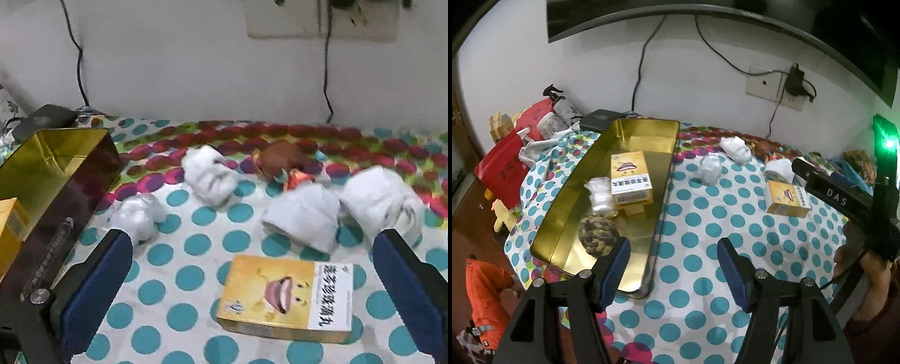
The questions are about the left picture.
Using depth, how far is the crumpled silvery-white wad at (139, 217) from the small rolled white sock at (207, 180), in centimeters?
around 7.1 cm

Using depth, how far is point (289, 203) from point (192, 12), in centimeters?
around 25.3 cm

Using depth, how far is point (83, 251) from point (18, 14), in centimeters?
around 45.6 cm

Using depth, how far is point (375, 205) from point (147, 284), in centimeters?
around 18.9 cm

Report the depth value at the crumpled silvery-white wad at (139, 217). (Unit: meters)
around 0.259 m

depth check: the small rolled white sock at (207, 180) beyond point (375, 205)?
yes

